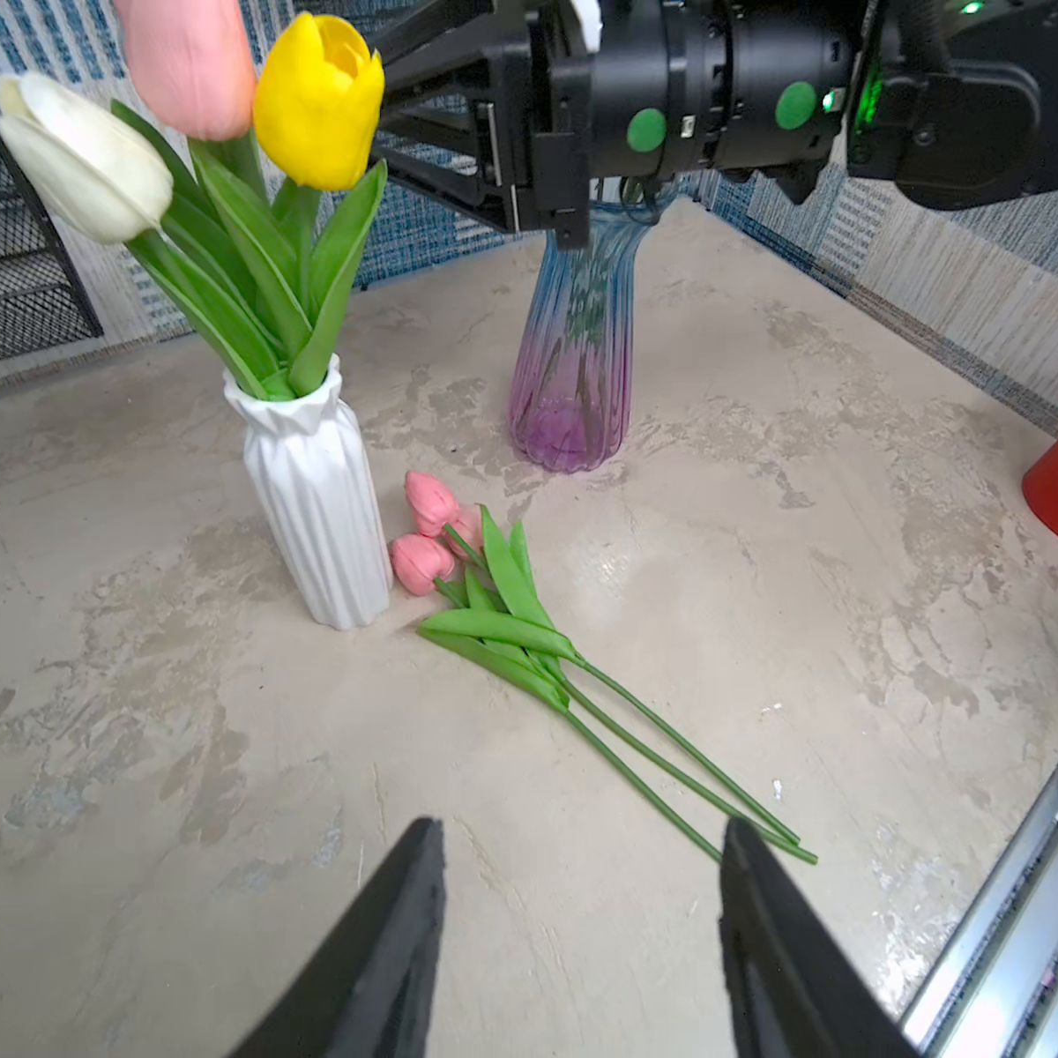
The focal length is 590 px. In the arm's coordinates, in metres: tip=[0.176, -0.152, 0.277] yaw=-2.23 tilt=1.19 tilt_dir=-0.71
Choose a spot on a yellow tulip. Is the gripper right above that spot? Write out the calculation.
Yellow tulip: at (324, 78)
Where the gripper would land: (533, 999)
Gap right in the picture ≈ -0.076 m
Gap up in the picture ≈ 0.169 m
Picture right, in the arm's axes = (cos(yaw), sin(yaw)) = (cos(-2.23), sin(-2.23)) = (-0.612, -0.790)
Picture up, in the arm's axes = (-sin(yaw), cos(yaw)) = (0.790, -0.612)
Move = gap right · picture right + gap up · picture up = -0.076 · (-0.612, -0.790) + 0.169 · (0.790, -0.612) = (0.180, -0.043) m
Goal = tip + move = (0.176, -0.152) + (0.180, -0.043) = (0.356, -0.195) m
Length of the move = √(0.180² + (-0.043)²) = 0.185 m
Lined up (within 0.02 m)? 0.185 ≥ 0.02, so no
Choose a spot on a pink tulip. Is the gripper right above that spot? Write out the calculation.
Pink tulip: at (188, 46)
Where the gripper would land: (533, 999)
Gap right in the picture ≈ -0.114 m
Gap up in the picture ≈ 0.175 m
Picture right, in the arm's axes = (cos(yaw), sin(yaw)) = (cos(-2.23), sin(-2.23)) = (-0.612, -0.790)
Picture up, in the arm's axes = (-sin(yaw), cos(yaw)) = (0.790, -0.612)
Move = gap right · picture right + gap up · picture up = -0.114 · (-0.612, -0.790) + 0.175 · (0.790, -0.612) = (0.208, -0.017) m
Goal = tip + move = (0.176, -0.152) + (0.208, -0.017) = (0.384, -0.169) m
Length of the move = √(0.208² + (-0.017)²) = 0.209 m
Lined up (within 0.02 m)? 0.209 ≥ 0.02, so no
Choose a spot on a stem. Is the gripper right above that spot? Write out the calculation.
Stem: at (582, 663)
Where the gripper would land: (533, 999)
Gap right in the picture ≈ 0.022 m
Gap up in the picture ≈ 0.161 m
Picture right, in the arm's axes = (cos(yaw), sin(yaw)) = (cos(-2.23), sin(-2.23)) = (-0.612, -0.790)
Picture up, in the arm's axes = (-sin(yaw), cos(yaw)) = (0.790, -0.612)
Move = gap right · picture right + gap up · picture up = 0.022 · (-0.612, -0.790) + 0.161 · (0.790, -0.612) = (0.114, -0.116) m
Goal = tip + move = (0.176, -0.152) + (0.114, -0.116) = (0.290, -0.268) m
Length of the move = √(0.114² + (-0.116)²) = 0.163 m
Lined up (within 0.02 m)? 0.163 ≥ 0.02, so no
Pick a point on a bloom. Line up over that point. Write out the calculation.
Bloom: at (100, 178)
Where the gripper would land: (533, 999)
Gap right in the picture ≈ -0.139 m
Gap up in the picture ≈ 0.154 m
Picture right, in the arm's axes = (cos(yaw), sin(yaw)) = (cos(-2.23), sin(-2.23)) = (-0.612, -0.790)
Picture up, in the arm's axes = (-sin(yaw), cos(yaw)) = (0.790, -0.612)
Move = gap right · picture right + gap up · picture up = -0.139 · (-0.612, -0.790) + 0.154 · (0.790, -0.612) = (0.207, 0.016) m
Goal = tip + move = (0.176, -0.152) + (0.207, 0.016) = (0.383, -0.136) m
Length of the move = √(0.207² + 0.016²) = 0.208 m
Lined up to begin with (within 0.02 m)? 0.208 ≥ 0.02, so no
